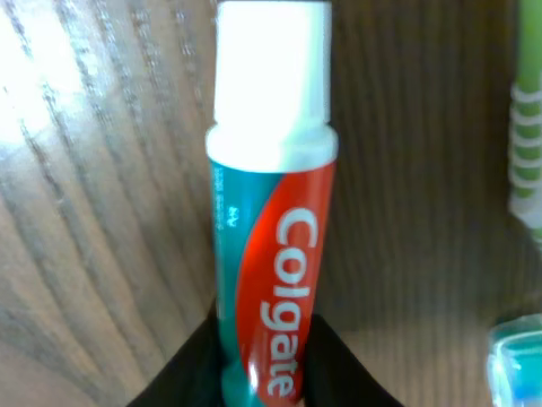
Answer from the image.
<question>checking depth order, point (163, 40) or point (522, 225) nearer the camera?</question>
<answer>Point (163, 40)</answer>
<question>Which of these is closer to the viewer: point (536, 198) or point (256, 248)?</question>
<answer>Point (256, 248)</answer>
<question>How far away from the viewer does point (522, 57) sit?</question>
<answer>0.073 m</answer>
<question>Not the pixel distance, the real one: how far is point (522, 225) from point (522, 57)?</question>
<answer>0.043 m</answer>
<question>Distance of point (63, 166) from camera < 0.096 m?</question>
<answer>Yes</answer>
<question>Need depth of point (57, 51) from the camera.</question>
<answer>0.060 m</answer>
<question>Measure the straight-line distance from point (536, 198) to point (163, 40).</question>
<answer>0.086 m</answer>
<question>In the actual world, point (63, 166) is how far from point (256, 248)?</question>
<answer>0.041 m</answer>
